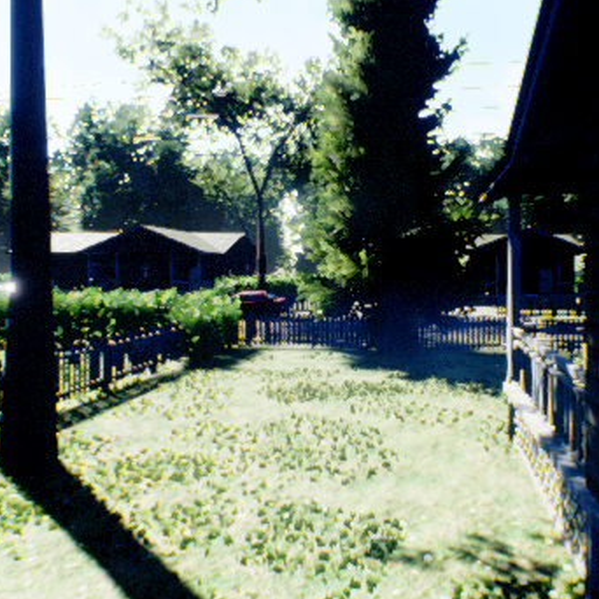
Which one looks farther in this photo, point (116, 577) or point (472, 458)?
point (472, 458)

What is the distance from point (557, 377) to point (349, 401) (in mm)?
7150

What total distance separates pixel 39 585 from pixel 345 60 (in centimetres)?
1769

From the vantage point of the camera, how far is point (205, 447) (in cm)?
1010

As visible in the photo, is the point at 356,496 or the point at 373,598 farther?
the point at 356,496

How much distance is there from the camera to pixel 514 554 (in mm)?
6103

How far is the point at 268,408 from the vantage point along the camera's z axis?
12701 millimetres

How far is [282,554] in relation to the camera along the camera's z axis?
6.22 meters

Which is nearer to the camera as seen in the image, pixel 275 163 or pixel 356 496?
pixel 356 496

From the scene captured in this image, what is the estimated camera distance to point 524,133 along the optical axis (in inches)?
220

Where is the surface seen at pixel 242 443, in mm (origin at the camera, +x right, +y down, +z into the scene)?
(-947, 2506, 10137)

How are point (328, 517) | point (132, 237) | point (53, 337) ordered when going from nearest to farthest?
point (328, 517), point (53, 337), point (132, 237)

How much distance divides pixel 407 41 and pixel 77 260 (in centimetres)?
4555

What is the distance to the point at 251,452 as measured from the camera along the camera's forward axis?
9.75 meters

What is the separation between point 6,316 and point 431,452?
19.6 m

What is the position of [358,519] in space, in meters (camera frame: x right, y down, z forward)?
(0.76, 2.72, 7.10)

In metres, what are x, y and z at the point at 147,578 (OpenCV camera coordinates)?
(-1.48, 2.77, 5.96)

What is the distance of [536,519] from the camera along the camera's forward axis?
6908 mm

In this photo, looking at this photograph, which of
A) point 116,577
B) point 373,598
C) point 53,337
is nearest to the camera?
point 373,598

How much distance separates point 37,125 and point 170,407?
6.56 meters

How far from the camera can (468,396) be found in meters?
13.3

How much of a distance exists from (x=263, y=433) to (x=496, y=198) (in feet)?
20.6

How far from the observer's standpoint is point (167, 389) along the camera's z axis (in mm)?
14883
